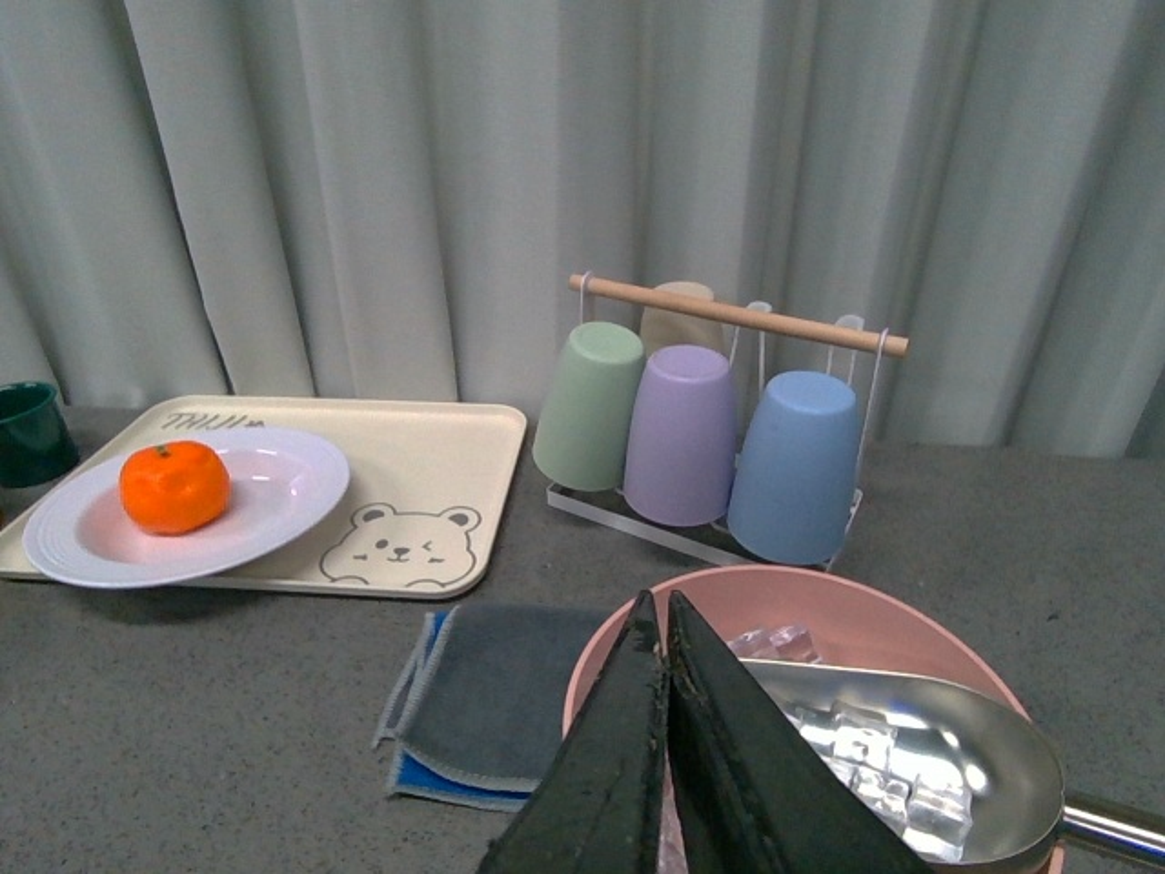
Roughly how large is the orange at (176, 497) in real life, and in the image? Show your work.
True size ≈ 7.0 cm
Endpoints: (166, 443), (183, 532)
Size in the image = √((183 − 166)² + (532 − 443)²) = 91 px
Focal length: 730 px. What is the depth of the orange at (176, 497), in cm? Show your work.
Distance = focal length × true size / size in the image = 730 × 7.0 / 91 = 56.2 cm
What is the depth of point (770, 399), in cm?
43.6
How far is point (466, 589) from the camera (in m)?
0.510
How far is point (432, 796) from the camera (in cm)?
37.5
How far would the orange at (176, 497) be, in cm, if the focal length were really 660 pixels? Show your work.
Distance = focal length × true size / size in the image = 660 × 7.0 / 91 = 50.8 cm
